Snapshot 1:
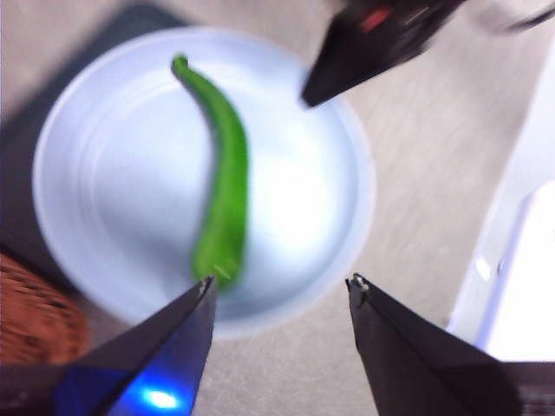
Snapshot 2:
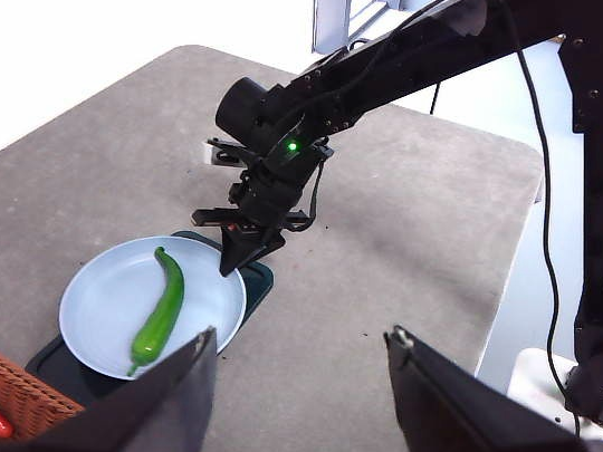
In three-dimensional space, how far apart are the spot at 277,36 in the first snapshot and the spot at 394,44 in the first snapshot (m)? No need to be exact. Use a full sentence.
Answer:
A string stretched from the spot at 277,36 in the first snapshot to the spot at 394,44 in the first snapshot would measure 0.21 m.
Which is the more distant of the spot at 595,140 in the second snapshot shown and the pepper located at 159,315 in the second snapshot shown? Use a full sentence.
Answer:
From the camera's viewpoint, the farther of the spot at 595,140 in the second snapshot shown and the pepper located at 159,315 in the second snapshot shown is the pepper located at 159,315 in the second snapshot shown.
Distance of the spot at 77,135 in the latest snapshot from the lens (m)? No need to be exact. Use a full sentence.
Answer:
Seen from the camera, the spot at 77,135 in the latest snapshot lies at a depth of 0.85 m.
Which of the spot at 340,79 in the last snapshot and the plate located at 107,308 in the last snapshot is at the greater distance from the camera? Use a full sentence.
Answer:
Seen from the camera, of the spot at 340,79 in the last snapshot and the plate located at 107,308 in the last snapshot the further one is the plate located at 107,308 in the last snapshot.
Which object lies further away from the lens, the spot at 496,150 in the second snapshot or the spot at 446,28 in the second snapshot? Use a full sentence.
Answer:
Of the spot at 496,150 in the second snapshot and the spot at 446,28 in the second snapshot, the one sitting further away is the spot at 496,150 in the second snapshot.
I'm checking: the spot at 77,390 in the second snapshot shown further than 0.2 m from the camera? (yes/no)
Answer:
yes
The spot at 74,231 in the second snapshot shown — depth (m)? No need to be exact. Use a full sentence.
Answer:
The z-distance from the camera to the spot at 74,231 in the second snapshot shown is 0.70 m.
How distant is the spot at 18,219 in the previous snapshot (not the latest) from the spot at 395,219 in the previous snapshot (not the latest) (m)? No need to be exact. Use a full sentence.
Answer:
The 3D distance between the spot at 395,219 in the previous snapshot (not the latest) and the spot at 18,219 in the previous snapshot (not the latest) comes to 0.31 m.
